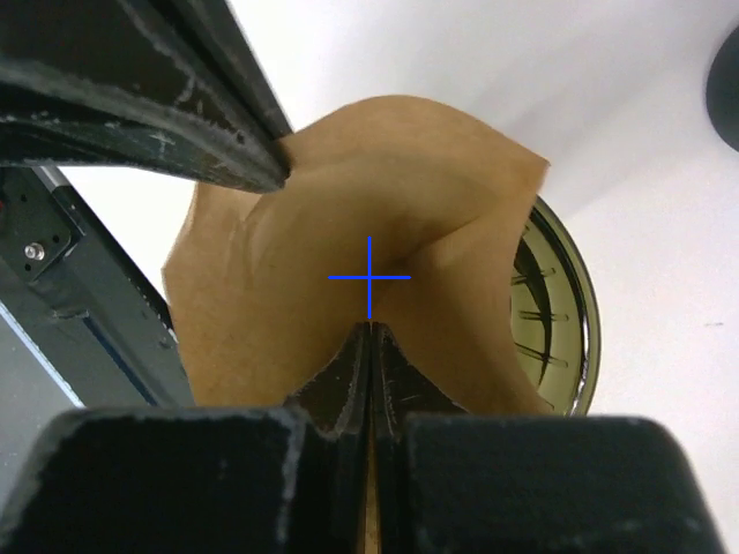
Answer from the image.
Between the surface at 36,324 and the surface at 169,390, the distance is 12.9 centimetres.
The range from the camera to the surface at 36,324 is 38.5 centimetres.
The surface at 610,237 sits 28.5 centimetres from the camera.
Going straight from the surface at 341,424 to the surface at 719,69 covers 30.3 centimetres.
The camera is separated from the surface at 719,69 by 25.0 centimetres.
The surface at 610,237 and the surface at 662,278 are 4.3 centimetres apart.
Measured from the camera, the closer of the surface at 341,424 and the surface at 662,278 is the surface at 341,424.
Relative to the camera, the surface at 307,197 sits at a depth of 11.4 centimetres.
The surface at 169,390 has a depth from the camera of 37.7 centimetres.
